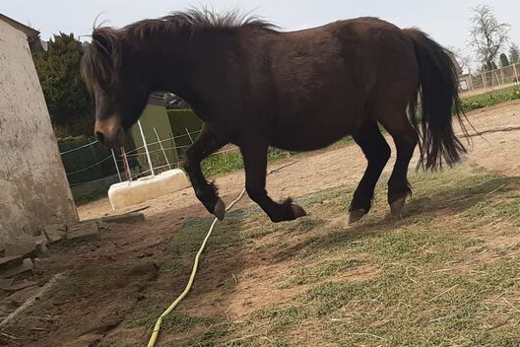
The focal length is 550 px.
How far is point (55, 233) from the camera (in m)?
8.039
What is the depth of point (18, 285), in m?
5.342
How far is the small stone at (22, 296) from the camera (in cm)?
489.8
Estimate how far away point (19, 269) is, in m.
5.969
